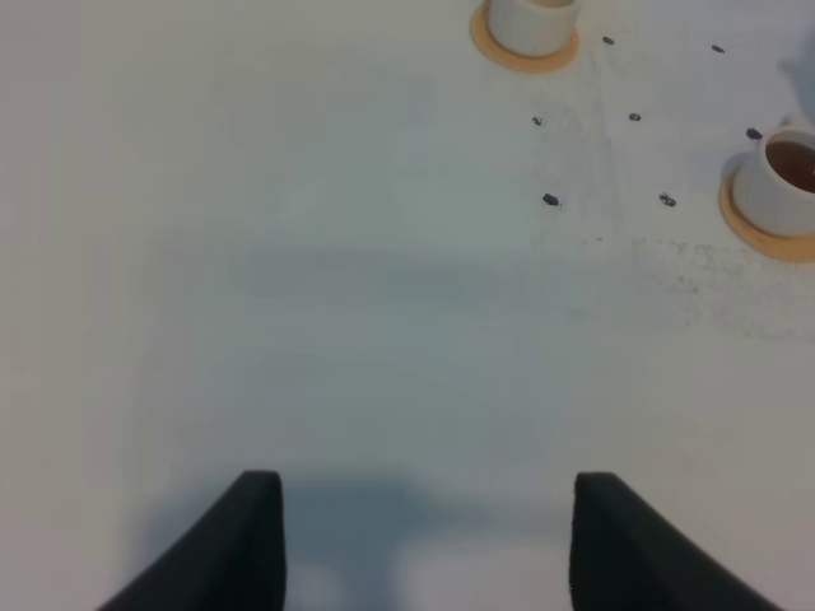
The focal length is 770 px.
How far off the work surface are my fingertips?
around 18.4 cm

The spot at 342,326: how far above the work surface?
around 0.0 cm

